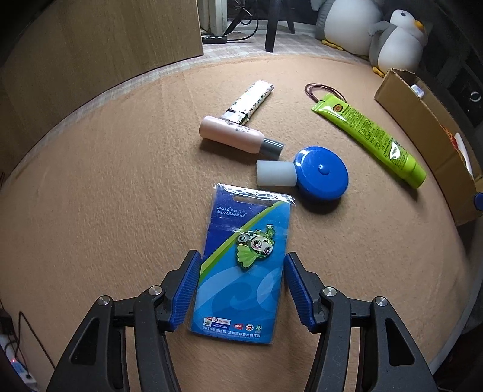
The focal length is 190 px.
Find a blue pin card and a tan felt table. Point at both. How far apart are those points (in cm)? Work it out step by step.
Blue pin card: at (241, 271), depth ≈ 11.4 cm
Tan felt table: at (91, 211), depth ≈ 13.4 cm
Offset in the image plane ≈ 14.9 cm
Depth offset = 13.4 − 11.4 = 2.0 cm
Total distance = √(offset in the image plane² + depth offset²) = √(14.9² + 2.0²) = 15.0 cm
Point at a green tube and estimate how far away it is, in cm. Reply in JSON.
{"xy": [371, 136], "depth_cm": 15.7}
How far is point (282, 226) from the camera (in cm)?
12.6
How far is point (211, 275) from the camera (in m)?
0.113
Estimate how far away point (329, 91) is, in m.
0.197
